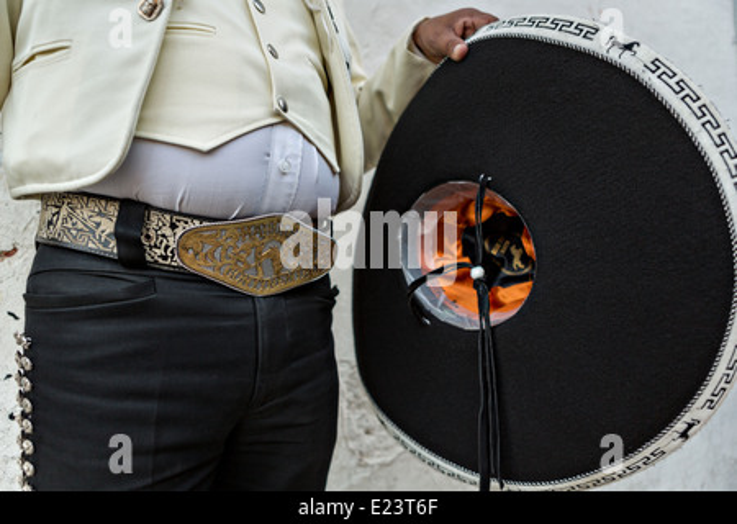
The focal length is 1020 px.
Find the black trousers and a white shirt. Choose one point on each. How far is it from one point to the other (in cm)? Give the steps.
Black trousers: at (176, 380), depth: about 117.5 cm
White shirt: at (226, 176), depth: about 117.8 cm
Difference across the image: about 24.4 cm
Depth difference = 117.8 - 117.5 = 0.3 cm
Distance = sqrt(difference across the image^2 + depth difference^2) = sqrt(24.4^2 + 0.3^2) = 24.4 cm
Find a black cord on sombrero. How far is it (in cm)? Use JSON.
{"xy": [483, 352], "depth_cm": 125.7}
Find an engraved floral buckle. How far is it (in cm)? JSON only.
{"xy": [257, 254], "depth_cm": 122.3}
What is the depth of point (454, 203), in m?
1.385
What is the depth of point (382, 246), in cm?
143.6
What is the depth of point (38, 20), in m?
1.168
